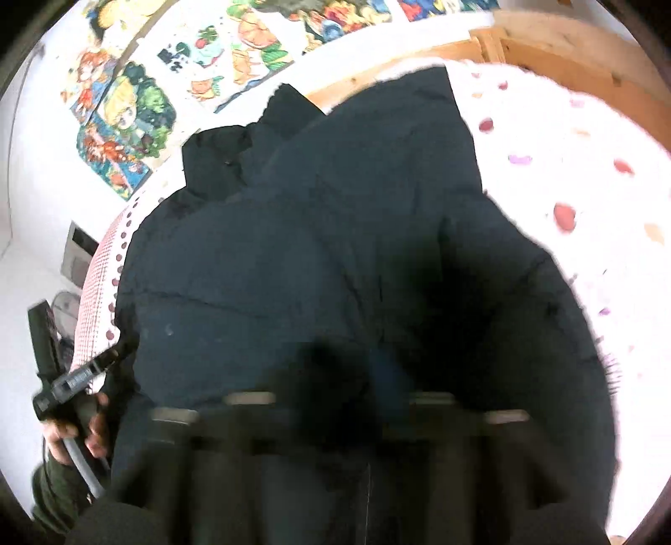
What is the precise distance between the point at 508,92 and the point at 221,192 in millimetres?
335

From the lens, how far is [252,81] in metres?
0.460

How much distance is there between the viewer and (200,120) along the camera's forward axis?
52.6cm

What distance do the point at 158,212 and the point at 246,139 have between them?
0.173 metres

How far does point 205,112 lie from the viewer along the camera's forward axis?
0.511 meters

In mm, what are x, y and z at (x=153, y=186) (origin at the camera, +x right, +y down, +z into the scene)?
(-381, -200, 412)

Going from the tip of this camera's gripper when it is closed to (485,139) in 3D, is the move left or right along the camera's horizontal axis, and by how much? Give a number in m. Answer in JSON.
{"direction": "right", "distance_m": 0.095}

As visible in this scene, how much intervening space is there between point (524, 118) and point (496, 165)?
0.193ft

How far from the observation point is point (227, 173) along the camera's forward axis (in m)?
0.300

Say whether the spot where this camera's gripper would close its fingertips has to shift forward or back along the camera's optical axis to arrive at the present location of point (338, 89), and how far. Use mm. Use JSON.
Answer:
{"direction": "forward", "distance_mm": 311}

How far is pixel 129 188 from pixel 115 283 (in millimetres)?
616

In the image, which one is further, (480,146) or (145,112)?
(145,112)

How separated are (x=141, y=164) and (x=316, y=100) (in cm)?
61.3

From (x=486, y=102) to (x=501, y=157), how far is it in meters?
0.080

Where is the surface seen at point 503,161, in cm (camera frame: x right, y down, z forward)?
(9.4, -6.9, 11.2)

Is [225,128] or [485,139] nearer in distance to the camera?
[485,139]

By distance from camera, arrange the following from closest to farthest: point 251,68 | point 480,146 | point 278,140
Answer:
point 480,146
point 278,140
point 251,68

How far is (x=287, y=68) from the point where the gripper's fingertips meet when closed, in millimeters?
627

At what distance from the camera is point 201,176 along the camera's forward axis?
305 millimetres

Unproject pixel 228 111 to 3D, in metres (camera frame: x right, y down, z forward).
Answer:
(-0.280, -0.443, 0.519)

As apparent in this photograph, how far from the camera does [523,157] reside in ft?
0.341

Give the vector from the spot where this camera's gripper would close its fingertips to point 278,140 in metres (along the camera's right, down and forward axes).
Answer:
(-0.069, -0.205, 0.139)

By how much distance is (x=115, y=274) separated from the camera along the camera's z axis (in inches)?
13.12

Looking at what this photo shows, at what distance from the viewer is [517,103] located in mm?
122

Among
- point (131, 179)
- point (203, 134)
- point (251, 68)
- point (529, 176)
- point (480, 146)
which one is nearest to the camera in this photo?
point (529, 176)

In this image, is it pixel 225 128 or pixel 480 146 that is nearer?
pixel 480 146

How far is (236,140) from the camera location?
0.318 m
